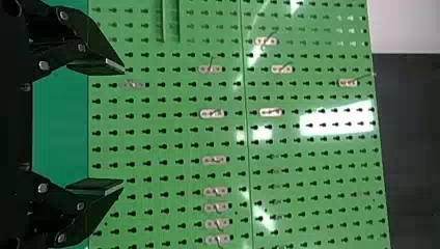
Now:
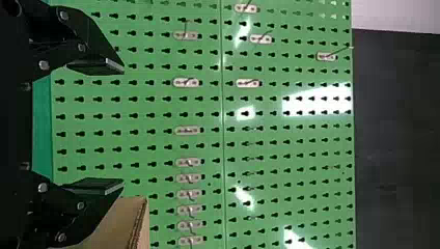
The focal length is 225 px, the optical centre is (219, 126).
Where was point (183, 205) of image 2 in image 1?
[211, 235]
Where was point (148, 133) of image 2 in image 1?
[177, 163]
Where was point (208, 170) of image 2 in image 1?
[234, 199]
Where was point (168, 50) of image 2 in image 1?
[195, 83]
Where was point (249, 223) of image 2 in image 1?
out of view
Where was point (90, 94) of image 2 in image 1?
[123, 128]
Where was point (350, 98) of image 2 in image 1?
[375, 122]
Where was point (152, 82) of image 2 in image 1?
[180, 114]
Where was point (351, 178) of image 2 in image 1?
[382, 206]
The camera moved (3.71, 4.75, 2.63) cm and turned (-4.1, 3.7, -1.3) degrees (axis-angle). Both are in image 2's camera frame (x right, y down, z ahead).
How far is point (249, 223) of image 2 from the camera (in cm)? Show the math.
Same point in image 1: out of view, so can't triangulate
Estimated depth ≈ 84.0 cm
